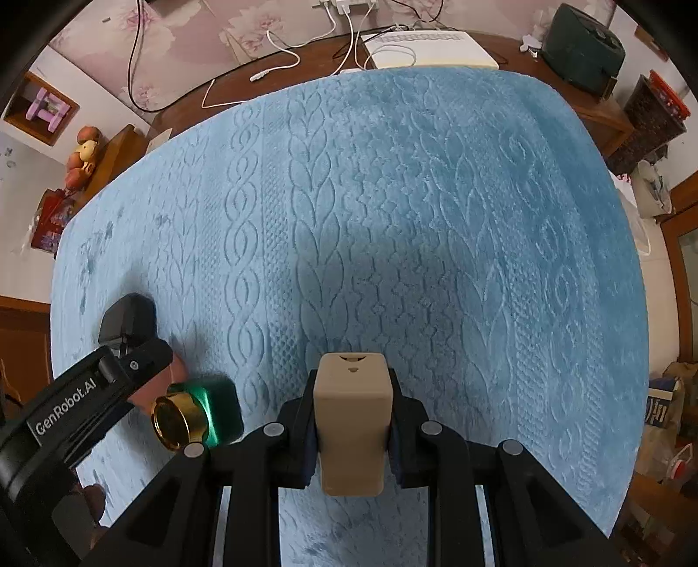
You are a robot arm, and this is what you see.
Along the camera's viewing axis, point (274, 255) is 14 cm out.
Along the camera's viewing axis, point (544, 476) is 5 cm out.
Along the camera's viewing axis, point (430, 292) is 12 cm out.
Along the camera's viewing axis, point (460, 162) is 12 cm out.
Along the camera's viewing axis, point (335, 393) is 8 cm out.
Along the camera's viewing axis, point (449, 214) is 12 cm out.
